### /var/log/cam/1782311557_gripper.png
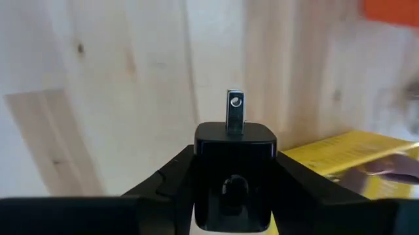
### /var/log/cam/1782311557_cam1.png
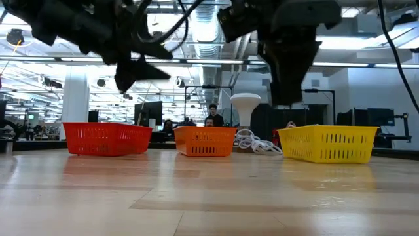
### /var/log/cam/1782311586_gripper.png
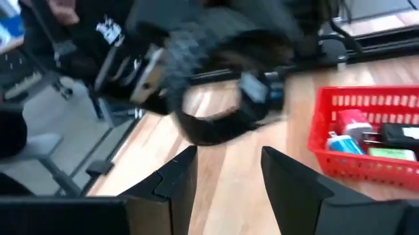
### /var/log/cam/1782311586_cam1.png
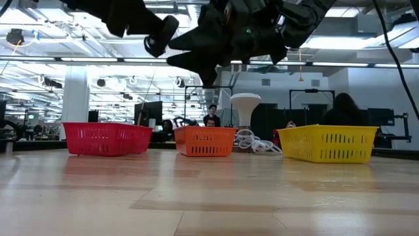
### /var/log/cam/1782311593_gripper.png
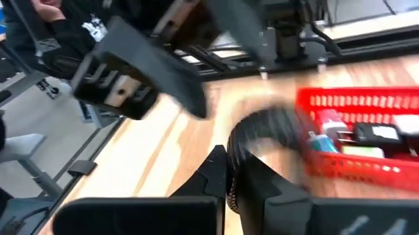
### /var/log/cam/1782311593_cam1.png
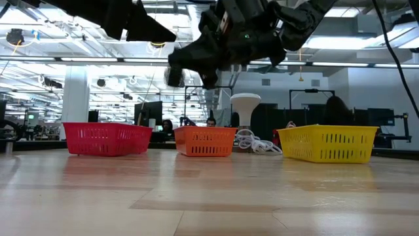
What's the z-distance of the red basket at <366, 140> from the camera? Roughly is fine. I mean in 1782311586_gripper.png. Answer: Somewhere near 9 inches.
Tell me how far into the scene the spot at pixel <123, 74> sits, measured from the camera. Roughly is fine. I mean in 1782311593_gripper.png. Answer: Estimated at 6 inches.
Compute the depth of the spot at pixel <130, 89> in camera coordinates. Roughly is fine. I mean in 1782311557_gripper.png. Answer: Around 7 inches.
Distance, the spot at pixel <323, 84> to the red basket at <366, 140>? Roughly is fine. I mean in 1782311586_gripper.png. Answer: ~6 inches
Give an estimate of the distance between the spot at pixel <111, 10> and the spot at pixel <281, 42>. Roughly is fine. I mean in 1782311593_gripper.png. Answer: About 14 inches.
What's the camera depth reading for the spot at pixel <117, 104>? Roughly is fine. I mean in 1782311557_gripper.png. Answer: Approximately 7 inches.
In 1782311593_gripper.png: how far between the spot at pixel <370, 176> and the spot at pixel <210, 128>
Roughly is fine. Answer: Straight line: 9 inches.
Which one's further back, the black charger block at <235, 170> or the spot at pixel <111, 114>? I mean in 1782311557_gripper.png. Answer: The spot at pixel <111, 114>.
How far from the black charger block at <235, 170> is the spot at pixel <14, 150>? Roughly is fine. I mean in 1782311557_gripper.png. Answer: Looks like 7 inches.
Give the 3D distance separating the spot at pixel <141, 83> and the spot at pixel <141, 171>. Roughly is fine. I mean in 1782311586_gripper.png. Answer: Somewhere around 10 inches.
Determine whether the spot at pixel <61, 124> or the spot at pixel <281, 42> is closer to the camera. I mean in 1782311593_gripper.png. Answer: It's the spot at pixel <281, 42>.
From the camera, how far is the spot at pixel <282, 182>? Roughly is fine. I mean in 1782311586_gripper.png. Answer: It's about 3 inches away.
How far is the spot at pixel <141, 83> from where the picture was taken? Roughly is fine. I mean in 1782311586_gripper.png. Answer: Its depth is about 6 inches.
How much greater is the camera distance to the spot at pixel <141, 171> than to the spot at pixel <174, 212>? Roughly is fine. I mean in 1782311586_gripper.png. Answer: Just about 12 inches.
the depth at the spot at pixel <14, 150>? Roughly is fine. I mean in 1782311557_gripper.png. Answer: Depth: 6 inches.
